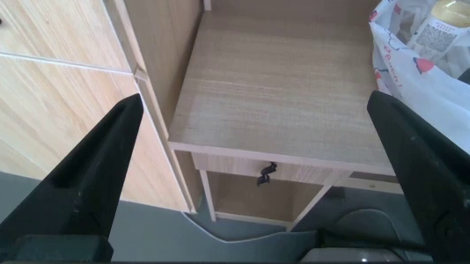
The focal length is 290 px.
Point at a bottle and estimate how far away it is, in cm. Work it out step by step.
Location: (457, 9)
Edges: (437, 2), (467, 30)
Size in pixels = √((467 - 437)² + (30 - 2)²) = 41 px
True size ≈ 5.8 cm
Distance = focal length × true size / size in pixels = 290 × 5.8 / 41 = 41.0 cm
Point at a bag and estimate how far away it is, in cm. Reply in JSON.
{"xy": [465, 113], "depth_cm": 36.2}
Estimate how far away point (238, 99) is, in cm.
47.8
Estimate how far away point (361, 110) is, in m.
0.47
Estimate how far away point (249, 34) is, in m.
0.56
